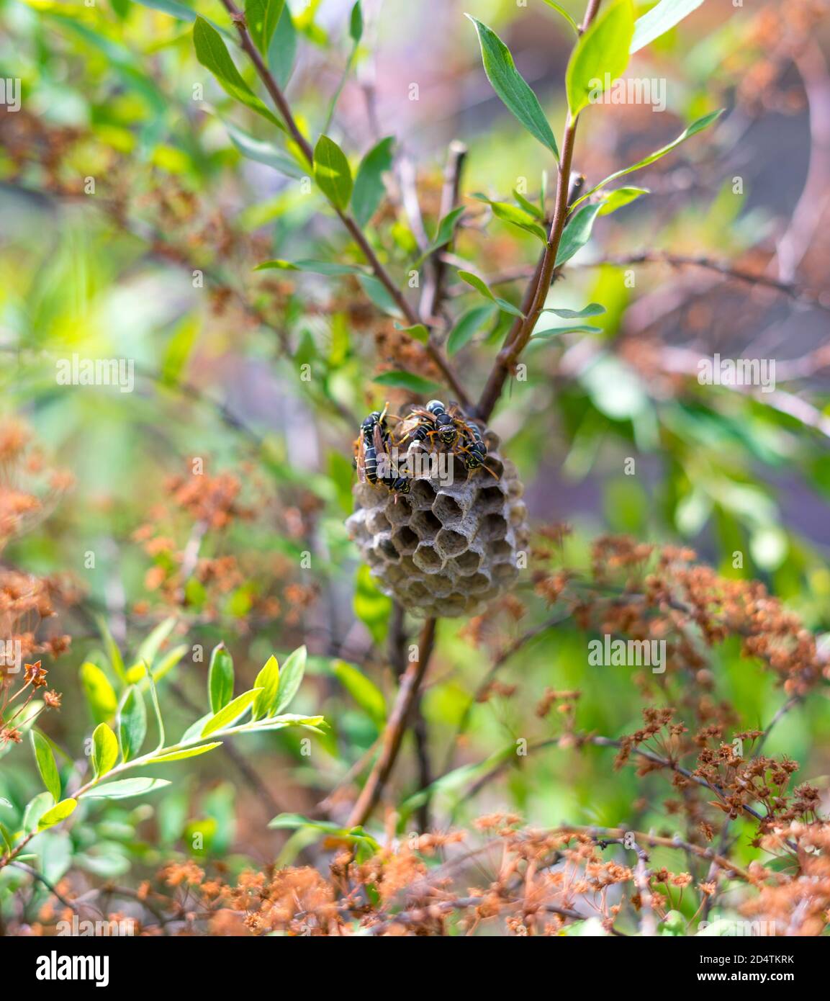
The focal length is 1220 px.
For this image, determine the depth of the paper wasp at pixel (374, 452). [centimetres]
Somewhere near 25 cm.
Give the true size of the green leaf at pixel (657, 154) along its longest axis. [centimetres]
3 cm or so.
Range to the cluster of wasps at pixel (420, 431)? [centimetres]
About 25 cm from the camera.
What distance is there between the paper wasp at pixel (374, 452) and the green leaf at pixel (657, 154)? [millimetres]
It comes to 80 mm.
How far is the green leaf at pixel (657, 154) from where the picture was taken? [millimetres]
Depth: 225 mm.
